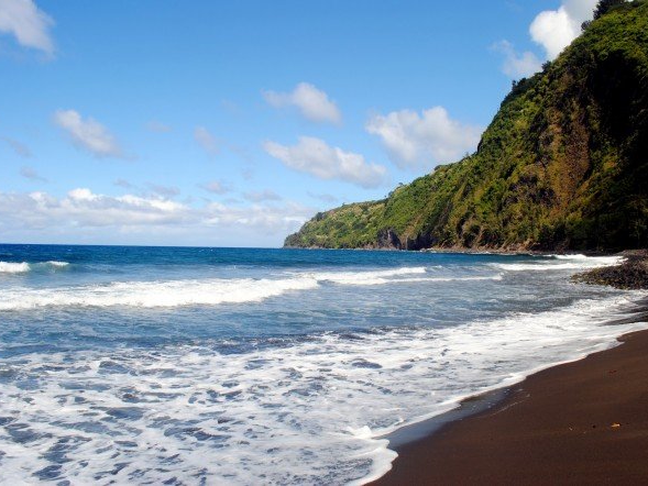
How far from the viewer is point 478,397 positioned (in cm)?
719

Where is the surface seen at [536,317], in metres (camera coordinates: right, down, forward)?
(6.53, 2.29, 16.12)

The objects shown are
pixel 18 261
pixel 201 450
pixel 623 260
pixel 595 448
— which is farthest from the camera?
pixel 18 261

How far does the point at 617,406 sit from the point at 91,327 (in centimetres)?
1291

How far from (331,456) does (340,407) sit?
186 centimetres

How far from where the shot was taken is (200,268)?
45.9 m

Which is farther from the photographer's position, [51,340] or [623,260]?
[623,260]

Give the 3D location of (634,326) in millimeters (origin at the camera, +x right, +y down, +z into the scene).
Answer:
(7460, 1999, 12586)

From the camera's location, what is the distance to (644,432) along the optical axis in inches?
184

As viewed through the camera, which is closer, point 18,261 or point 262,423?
point 262,423

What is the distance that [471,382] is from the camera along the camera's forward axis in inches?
324

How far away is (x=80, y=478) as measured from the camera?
195 inches

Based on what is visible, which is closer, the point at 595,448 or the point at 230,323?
the point at 595,448

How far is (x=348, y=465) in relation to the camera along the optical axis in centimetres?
503

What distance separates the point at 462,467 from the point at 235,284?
2418 centimetres

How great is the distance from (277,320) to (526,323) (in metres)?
7.21

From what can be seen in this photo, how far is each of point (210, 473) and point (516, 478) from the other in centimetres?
274

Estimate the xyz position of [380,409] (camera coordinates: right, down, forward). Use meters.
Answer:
(0.75, 2.22, 6.99)

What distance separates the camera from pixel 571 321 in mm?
14707

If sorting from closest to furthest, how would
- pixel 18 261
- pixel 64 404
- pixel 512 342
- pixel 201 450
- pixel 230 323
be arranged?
pixel 201 450, pixel 64 404, pixel 512 342, pixel 230 323, pixel 18 261

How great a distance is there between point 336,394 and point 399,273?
34122 mm

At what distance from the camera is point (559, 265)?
4750 centimetres

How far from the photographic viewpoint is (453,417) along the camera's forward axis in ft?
20.8
